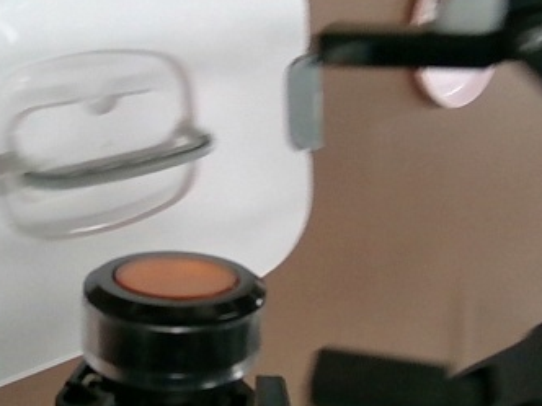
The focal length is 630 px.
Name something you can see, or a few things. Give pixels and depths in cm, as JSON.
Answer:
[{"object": "switch", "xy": [172, 313], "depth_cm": 12.1}]

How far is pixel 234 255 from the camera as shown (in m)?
0.421

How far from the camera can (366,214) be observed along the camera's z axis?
768 millimetres

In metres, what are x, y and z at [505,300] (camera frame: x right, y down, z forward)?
(0.383, 0.161, 1.076)

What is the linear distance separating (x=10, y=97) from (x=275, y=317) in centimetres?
45.1

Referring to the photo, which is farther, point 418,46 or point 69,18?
point 69,18

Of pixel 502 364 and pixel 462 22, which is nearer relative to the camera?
pixel 462 22

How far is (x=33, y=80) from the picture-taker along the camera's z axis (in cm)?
30.1

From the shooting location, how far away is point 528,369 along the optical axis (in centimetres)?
18.6

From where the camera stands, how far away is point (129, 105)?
1.123 ft

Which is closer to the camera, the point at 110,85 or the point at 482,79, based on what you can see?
the point at 110,85

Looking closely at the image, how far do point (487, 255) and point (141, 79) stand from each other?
783mm

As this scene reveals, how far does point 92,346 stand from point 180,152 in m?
0.216

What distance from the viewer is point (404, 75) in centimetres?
76.7

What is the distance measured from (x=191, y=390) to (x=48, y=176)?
196 millimetres

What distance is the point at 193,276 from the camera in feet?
0.462

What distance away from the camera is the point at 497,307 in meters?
1.061

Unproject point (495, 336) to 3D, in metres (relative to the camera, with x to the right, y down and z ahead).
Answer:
(0.368, 0.221, 1.077)
